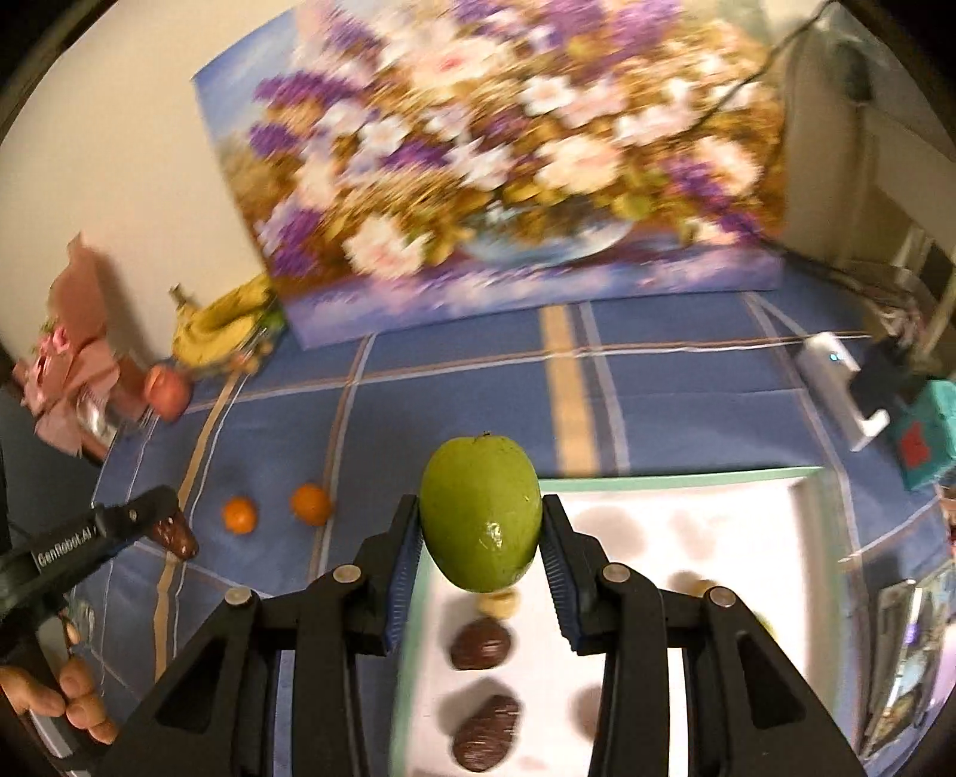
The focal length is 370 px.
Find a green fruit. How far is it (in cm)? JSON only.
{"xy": [481, 514], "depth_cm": 9.4}
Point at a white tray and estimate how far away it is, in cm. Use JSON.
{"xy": [717, 526], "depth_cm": 20.7}
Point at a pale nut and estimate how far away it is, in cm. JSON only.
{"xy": [498, 604], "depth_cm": 19.9}
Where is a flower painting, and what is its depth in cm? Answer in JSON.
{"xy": [508, 155], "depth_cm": 26.4}
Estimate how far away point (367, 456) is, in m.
0.31
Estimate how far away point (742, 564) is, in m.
0.19
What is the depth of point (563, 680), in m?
0.18
